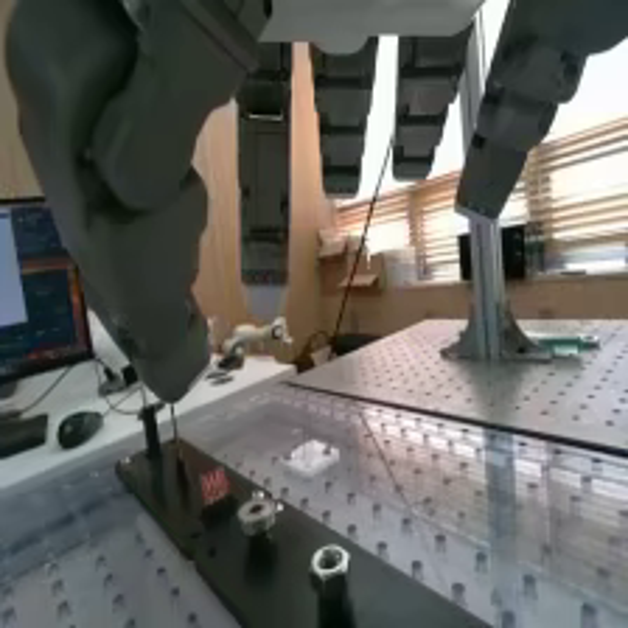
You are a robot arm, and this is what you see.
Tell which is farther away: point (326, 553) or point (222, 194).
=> That's point (222, 194).
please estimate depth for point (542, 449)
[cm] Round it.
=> About 29 cm.
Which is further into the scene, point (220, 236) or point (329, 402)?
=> Point (220, 236), by depth.
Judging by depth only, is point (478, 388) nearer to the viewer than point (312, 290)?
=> yes
